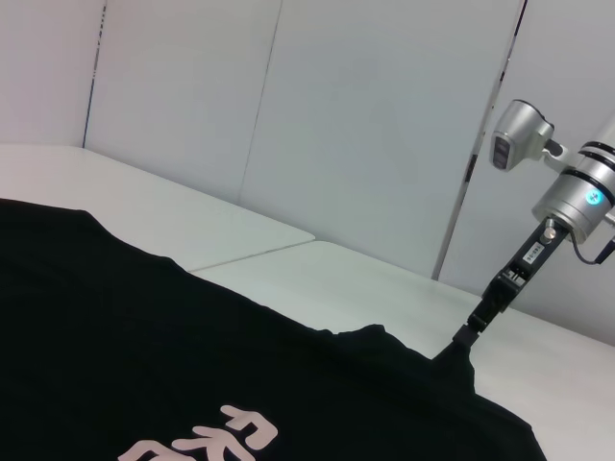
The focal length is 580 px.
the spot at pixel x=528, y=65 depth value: 833 millimeters
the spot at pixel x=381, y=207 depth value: 949 millimeters
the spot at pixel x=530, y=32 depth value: 826 millimeters
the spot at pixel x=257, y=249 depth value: 832 millimeters
